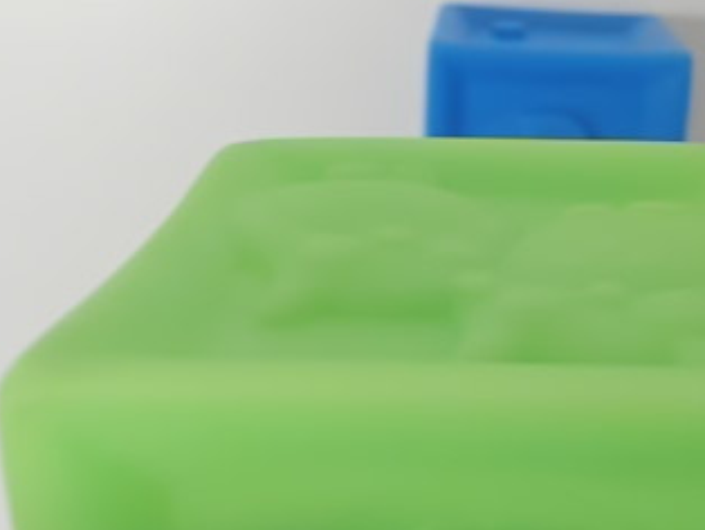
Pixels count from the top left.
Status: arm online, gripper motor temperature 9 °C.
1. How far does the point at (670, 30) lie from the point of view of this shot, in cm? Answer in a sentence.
The depth of the point at (670, 30) is 26.5cm.
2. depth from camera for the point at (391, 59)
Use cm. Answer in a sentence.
The point at (391, 59) is at a depth of 27.7cm.
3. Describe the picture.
A blurry close-up shows a green block with raised shapes on its top, with a blue block behind it on a pale background.
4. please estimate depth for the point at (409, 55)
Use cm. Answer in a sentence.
The distance from the camera to the point at (409, 55) is 27.6cm.
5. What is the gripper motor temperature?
The gripper motor temperature is 9 °C.
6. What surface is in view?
A plain, whitish surface
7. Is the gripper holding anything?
No gripper fingers are visible, so I can't see it holding anything.
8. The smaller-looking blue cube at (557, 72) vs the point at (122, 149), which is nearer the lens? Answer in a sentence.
In the comparison between the smaller-looking blue cube at (557, 72) and the point at (122, 149), the closer to the camera is the smaller-looking blue cube at (557, 72).
